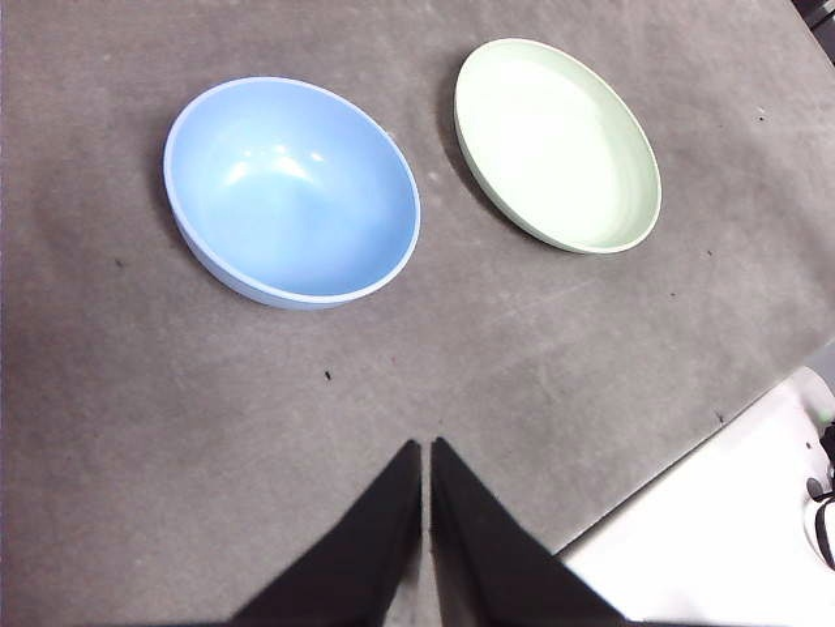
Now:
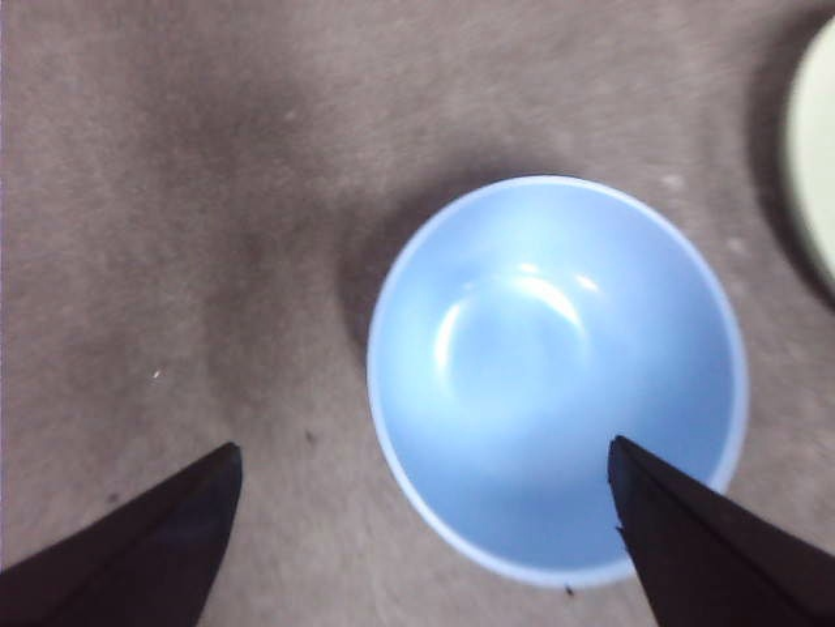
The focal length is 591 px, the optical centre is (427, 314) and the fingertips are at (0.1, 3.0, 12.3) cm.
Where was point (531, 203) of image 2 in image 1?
[278, 96]
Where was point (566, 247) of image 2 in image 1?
[305, 133]
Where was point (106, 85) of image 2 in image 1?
out of view
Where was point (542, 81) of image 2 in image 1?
[296, 64]
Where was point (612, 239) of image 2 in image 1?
[337, 130]
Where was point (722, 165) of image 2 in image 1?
[421, 129]
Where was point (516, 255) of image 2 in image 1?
[268, 136]
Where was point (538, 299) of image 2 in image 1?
[287, 172]
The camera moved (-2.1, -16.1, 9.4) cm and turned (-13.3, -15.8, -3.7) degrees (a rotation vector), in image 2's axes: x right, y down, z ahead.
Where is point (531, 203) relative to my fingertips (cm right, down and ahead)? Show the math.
In image 1: (278, 96)
Lens distortion: small
Corrected for the turn = (278, 96) rotated by (13.3, 15.8, 3.7) degrees = (457, -74)
Shift in y = -74 - 203 = -277 px
Pixels from centre = -74 - 314 = -388 px
Depth = (focal length * move down - pixels from centre * move ahead) / shift = (591 * (-16.1) - (-388) * 9.4) / (-277) = (-9515.1 - (-3647.2)) / (-277) = -5867.9 / (-277) = 21.2 cm
Right of the camera = (x - centre x) * depth / focal length = (531 - 427) * 21.2 / 591 = 3.7 cm
Down from the camera = (y - centre y) * depth / focal length = (203 - 314) * 21.2 / 591 = -4.0 cm
From the fingertips = (right, down, depth) - fingertips = (3.7, -4.0, 21.2) - (0.1, 3.0, 12.3) = (3.6, -7.0, 8.9) cm
Would the fingertips close on that exact spot? no
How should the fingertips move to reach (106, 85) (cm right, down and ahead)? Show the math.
In image 1: out of view, so can't triangulate
Depth by eye: about 24.4 cm
Right of the camera: about -13.1 cm
Down from the camera: about -9.4 cm
From the fingertips = (right, down, depth) - fingertips = (-13.1, -9.4, 24.4) - (0.1, 3.0, 12.3) = (-13.2, -12.4, 12.1) cm
Would the fingertips close on that exact spot? no
